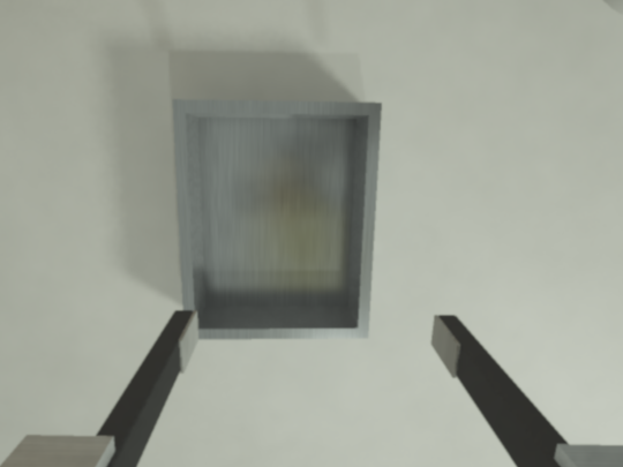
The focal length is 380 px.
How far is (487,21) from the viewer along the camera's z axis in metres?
0.256

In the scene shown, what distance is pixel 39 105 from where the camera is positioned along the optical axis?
0.241 meters

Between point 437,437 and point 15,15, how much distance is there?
443 millimetres

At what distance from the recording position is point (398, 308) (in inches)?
11.81

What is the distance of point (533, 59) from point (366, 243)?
0.570 ft

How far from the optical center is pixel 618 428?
0.345 metres

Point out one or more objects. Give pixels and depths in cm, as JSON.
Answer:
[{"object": "tray", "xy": [277, 216], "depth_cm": 27.1}]

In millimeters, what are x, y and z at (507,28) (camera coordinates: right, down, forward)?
(132, -139, 258)

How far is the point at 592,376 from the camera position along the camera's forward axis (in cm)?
33.0

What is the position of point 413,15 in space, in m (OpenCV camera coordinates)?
(0.068, -0.145, 0.251)

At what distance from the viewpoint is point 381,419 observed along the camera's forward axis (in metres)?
0.322

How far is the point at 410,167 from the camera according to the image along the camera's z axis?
0.901 feet

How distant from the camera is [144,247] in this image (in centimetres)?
27.0

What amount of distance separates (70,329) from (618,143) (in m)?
0.428
